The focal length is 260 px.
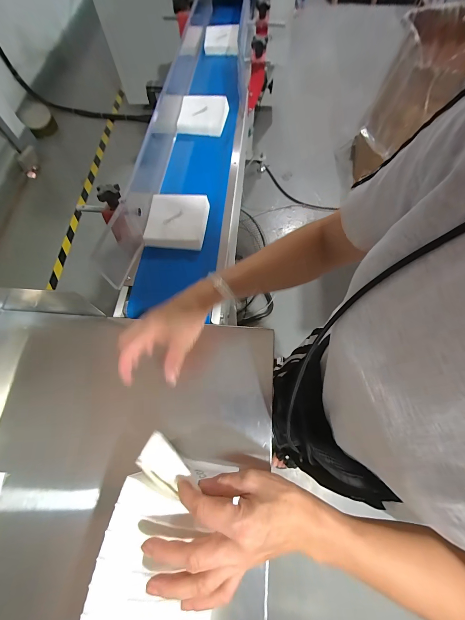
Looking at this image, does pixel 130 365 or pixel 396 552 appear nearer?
pixel 396 552

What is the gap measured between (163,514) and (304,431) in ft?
0.679

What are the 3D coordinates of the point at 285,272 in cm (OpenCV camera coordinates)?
(7.7, -5.4, 37.5)

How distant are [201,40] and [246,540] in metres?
1.248

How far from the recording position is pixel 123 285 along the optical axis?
0.499 metres

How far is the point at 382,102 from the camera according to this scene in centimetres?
135.1

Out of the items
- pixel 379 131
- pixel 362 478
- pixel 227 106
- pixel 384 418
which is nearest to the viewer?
pixel 384 418

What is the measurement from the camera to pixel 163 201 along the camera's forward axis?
0.536 metres

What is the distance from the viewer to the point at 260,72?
74.1 centimetres

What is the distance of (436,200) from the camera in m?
0.174

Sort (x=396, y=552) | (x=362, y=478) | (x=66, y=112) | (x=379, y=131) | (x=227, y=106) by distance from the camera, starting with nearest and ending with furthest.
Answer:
(x=396, y=552), (x=362, y=478), (x=227, y=106), (x=379, y=131), (x=66, y=112)

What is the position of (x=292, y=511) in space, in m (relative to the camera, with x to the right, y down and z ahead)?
(0.055, 0.185, 0.238)

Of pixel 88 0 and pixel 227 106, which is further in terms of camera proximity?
pixel 88 0

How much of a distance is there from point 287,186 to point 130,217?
5.279 feet

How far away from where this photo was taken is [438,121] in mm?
191

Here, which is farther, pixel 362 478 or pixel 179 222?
pixel 179 222

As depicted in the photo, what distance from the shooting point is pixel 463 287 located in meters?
0.163

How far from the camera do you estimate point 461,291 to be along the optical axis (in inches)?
6.46

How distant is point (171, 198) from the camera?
541 mm

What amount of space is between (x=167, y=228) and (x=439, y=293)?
18.37 inches

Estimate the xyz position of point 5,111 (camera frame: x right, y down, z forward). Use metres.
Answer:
(-1.470, -1.288, 1.679)

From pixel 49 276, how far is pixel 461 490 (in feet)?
6.271

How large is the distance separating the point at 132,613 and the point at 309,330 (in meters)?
1.245
